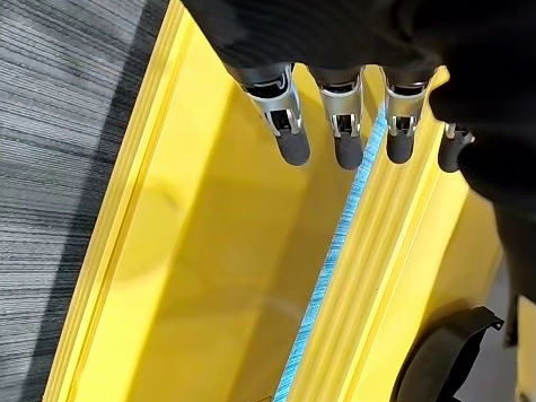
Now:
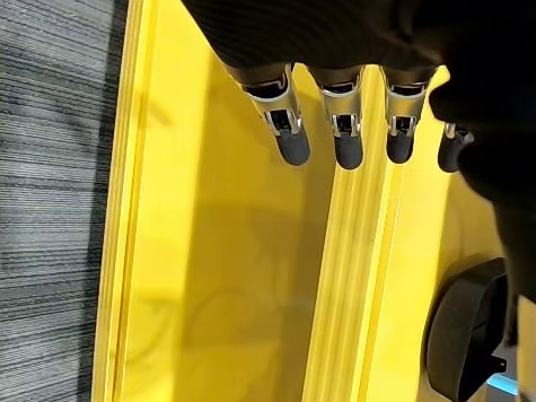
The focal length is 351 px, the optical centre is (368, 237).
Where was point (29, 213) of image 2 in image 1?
[26, 171]
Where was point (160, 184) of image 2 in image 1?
[168, 172]
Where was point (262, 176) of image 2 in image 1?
[266, 178]
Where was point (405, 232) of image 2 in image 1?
[405, 282]
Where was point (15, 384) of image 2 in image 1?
out of view
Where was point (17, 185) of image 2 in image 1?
[19, 141]
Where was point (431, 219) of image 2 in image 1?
[428, 270]
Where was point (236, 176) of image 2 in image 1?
[242, 174]
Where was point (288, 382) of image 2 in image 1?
[249, 378]
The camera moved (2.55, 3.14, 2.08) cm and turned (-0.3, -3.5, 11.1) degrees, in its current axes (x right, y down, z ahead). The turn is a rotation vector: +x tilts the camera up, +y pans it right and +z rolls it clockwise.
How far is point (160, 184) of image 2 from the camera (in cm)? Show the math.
Match in image 1: (168, 172)
Lens distortion: small
With the camera's turn undone = (168, 172) rotated by (0.3, 3.5, -11.1) degrees = (187, 209)
Parallax in x = 187 - 160 = 27 px
Pixels from centre = 187 - 368 = -181 px
Depth = (focal length × move right - pixels from centre × move ahead) / parallax = (351 × 2.55 - (-181) × 2.08) / 27 = (895.05 - (-376.48)) / 27 = 1271.53 / 27 = 47.1 cm
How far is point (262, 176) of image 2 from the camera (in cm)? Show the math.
Match in image 1: (266, 178)
Lens distortion: small
With the camera's turn undone = (266, 178) rotated by (0.3, 3.5, -11.1) degrees = (279, 195)
Parallax in y = 195 - 176 = 19 px
Pixels from centre = 195 - 237 = -42 px
Depth = (focal length × move down - pixels from centre × move ahead) / parallax = (351 × 3.14 - (-42) × 2.08) / 19 = (1102.14 - (-87.36)) / 19 = 1189.5 / 19 = 62.6 cm
